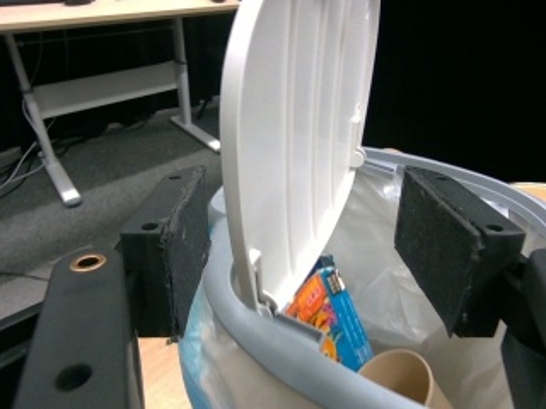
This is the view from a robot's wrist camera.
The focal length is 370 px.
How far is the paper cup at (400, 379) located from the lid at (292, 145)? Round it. Best guess: 9 in.
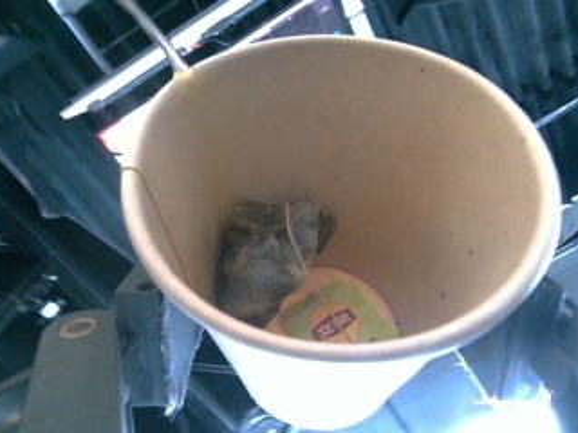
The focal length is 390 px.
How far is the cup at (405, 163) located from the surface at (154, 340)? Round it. Best guess: 3 in.
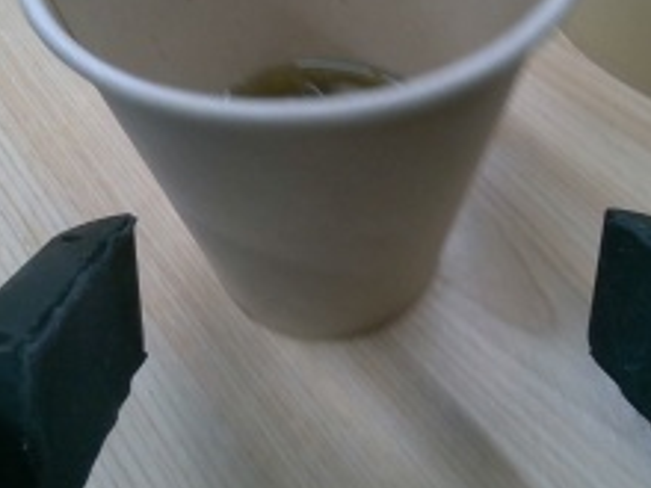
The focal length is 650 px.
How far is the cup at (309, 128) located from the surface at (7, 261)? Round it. Best guess: 5 in.
